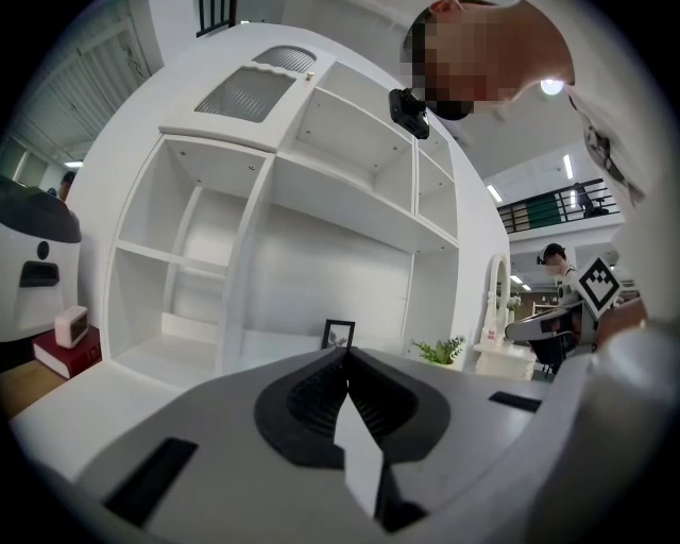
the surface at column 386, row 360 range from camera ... 0.09 meters
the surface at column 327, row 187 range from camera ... 0.37 meters
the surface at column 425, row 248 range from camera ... 0.65 meters
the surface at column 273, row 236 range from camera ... 0.55 meters
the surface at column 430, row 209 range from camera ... 0.69 meters
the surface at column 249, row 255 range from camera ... 0.33 meters
